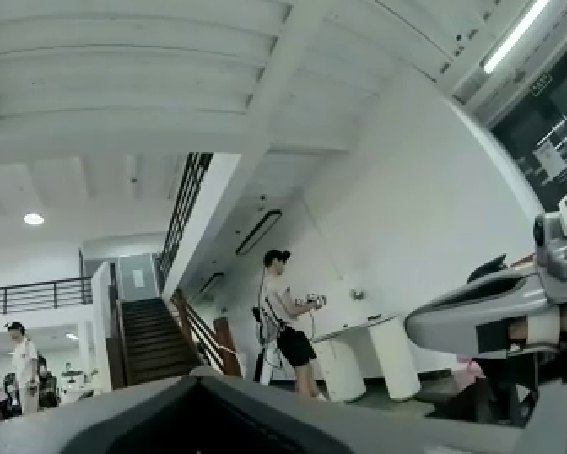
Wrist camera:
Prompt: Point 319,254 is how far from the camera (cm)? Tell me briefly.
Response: 343 centimeters from the camera.

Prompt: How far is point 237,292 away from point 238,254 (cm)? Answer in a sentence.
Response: My estimate is 153 centimeters.

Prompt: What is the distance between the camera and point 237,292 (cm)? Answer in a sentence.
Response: It's 526 centimeters away.

